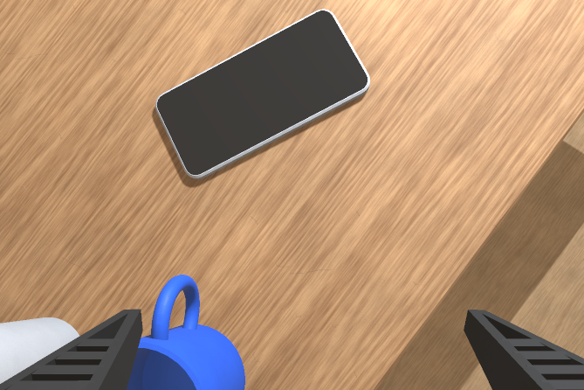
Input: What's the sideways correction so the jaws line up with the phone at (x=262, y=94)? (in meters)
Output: left 0.007 m
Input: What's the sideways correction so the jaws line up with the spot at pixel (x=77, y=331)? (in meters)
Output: left 0.151 m
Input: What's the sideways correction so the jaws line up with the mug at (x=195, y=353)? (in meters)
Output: left 0.046 m
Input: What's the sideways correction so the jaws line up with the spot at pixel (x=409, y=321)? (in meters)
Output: right 0.096 m
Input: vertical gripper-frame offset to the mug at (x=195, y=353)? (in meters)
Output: down 0.124 m
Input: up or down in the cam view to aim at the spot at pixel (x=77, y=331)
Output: down
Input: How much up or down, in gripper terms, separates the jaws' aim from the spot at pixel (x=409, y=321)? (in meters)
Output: down 0.145 m
